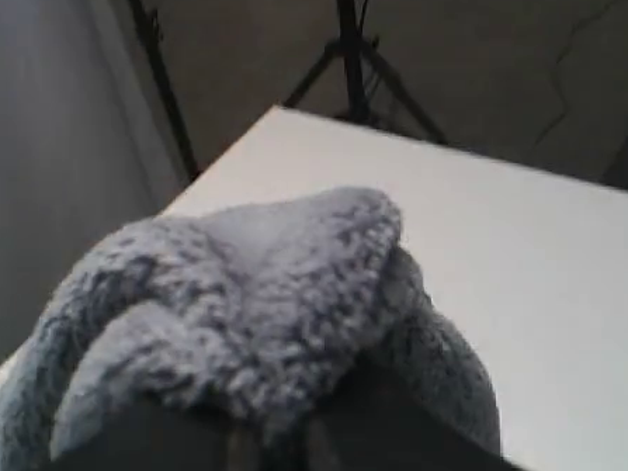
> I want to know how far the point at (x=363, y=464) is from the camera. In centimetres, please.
6.5
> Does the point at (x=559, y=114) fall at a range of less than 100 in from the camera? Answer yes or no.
Yes.
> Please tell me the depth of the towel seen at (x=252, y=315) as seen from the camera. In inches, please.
3.2
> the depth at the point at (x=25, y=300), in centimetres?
99.0
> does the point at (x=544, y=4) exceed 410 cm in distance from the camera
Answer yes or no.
No.
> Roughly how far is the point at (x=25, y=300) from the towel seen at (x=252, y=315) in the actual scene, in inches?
39.4
